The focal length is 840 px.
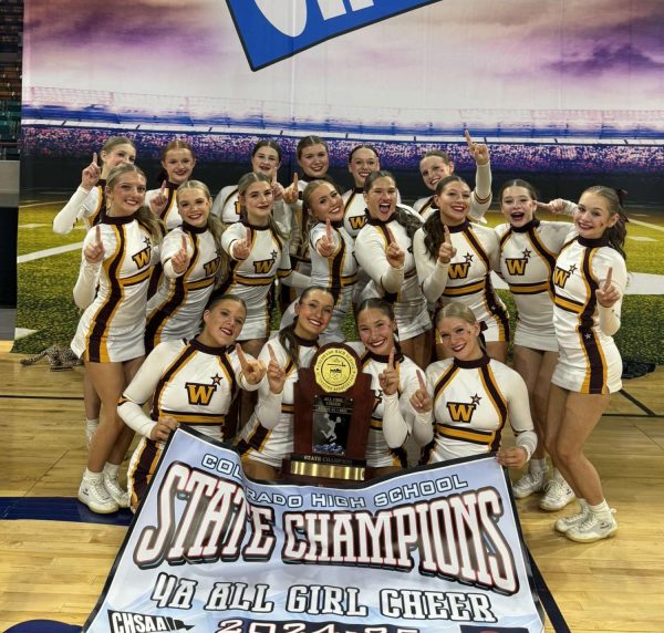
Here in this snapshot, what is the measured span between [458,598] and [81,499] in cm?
200

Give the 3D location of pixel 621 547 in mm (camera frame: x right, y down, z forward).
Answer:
(1284, 1024, 3729)

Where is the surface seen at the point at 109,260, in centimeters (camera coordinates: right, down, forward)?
(-101, -25, 381)

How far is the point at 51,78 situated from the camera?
6879mm

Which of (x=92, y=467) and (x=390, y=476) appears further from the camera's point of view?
(x=92, y=467)

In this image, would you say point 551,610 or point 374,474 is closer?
point 551,610

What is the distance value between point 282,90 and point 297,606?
4.93 metres

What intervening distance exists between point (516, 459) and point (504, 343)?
995mm

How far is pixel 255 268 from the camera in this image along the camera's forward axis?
427 centimetres

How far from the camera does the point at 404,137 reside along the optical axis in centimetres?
704

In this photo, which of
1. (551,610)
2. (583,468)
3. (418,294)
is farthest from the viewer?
(418,294)

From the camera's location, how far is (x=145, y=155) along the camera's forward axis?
7.05 metres

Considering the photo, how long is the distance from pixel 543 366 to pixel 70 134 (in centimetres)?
458

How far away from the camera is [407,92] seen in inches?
273

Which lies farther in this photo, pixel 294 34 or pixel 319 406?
pixel 294 34

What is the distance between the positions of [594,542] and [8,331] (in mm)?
6039

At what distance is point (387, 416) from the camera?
3.55 m

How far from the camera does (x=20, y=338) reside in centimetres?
719

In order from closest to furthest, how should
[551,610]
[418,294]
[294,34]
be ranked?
[551,610]
[418,294]
[294,34]

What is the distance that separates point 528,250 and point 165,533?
2.19 metres

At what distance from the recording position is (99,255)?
12.0 feet

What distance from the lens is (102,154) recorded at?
458 centimetres

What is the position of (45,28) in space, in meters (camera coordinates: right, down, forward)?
(-2.33, -2.35, 6.85)
